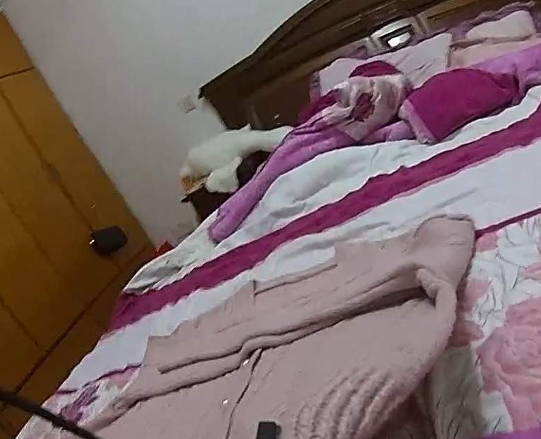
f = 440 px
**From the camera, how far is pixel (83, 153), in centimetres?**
270.2 centimetres

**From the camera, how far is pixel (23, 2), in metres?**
2.447 metres

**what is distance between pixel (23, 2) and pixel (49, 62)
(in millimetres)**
553 millimetres

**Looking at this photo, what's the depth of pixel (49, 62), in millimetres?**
2592 millimetres

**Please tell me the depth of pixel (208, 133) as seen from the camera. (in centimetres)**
251.6 centimetres

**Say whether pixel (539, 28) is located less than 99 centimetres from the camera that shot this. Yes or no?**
no

